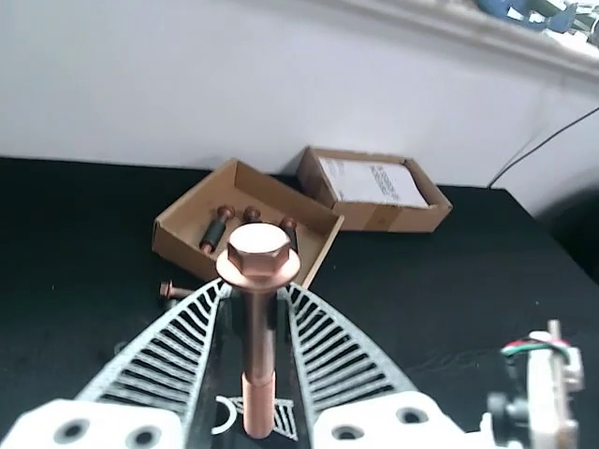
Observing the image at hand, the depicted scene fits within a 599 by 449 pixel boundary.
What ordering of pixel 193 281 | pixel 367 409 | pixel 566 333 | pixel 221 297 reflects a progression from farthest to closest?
pixel 566 333 > pixel 193 281 > pixel 221 297 > pixel 367 409

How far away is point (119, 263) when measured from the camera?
41.2 centimetres

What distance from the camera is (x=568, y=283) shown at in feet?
2.402

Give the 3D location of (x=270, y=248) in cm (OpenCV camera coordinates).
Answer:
(-0.6, 0.8, 11.6)

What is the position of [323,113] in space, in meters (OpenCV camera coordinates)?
(0.043, -0.148, 0.589)

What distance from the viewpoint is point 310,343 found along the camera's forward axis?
10.3 cm

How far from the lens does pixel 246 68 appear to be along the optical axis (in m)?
0.504

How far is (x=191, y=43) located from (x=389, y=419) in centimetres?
46.3

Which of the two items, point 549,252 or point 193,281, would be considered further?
point 549,252

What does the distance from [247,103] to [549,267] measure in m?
0.597

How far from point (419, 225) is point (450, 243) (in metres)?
0.079

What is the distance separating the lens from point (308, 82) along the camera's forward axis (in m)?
0.548

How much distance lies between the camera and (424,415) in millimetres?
80

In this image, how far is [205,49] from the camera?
1.536 ft

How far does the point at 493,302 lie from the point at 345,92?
1.192 feet

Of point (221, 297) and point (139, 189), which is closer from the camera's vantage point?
point (221, 297)

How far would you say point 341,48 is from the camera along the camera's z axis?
0.525m

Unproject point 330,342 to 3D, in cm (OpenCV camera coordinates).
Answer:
(0.9, 3.0, 10.3)

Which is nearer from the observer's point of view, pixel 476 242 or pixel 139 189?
pixel 139 189

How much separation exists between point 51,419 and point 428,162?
73.3 centimetres

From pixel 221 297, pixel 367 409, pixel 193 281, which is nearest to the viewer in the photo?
pixel 367 409

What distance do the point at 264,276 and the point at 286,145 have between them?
503 mm

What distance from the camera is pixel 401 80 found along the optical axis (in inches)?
23.39
